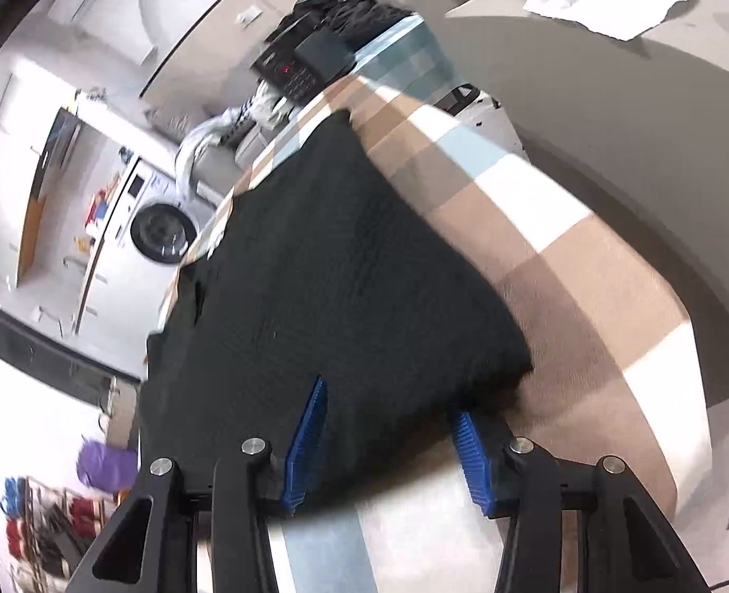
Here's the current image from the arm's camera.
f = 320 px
Compared with the surface at column 431, row 136, is the surface at column 349, row 418 closer to the camera? (Y/N) -> Y
Check if the surface at column 360, row 452 is closer to camera than the surface at column 455, row 554. (Y/N) -> N
How far from the camera would you say the surface at column 416, row 203 is? -> 19.5 centimeters
Report the depth value at the surface at column 142, row 157. -> 147.2 centimeters
What's the straight distance from the surface at column 416, row 203 over to the surface at column 360, row 452? -> 14.8 centimeters
Based on this photo, what's the distance between the surface at column 455, row 554 and the surface at column 142, row 157? -> 218.4 centimeters
need distance the surface at column 431, row 136 to the surface at column 336, row 504 -> 24.7 centimeters
